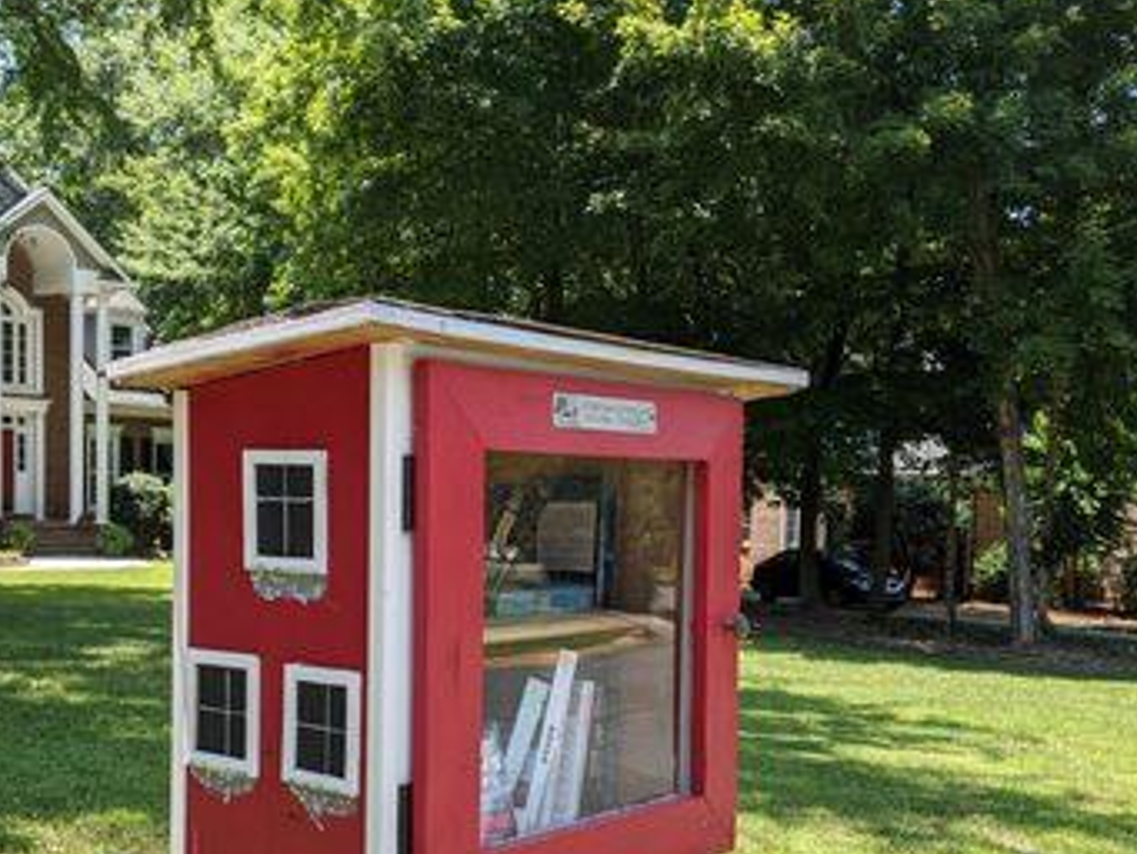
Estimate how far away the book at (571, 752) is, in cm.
218.6
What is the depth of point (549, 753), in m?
2.14
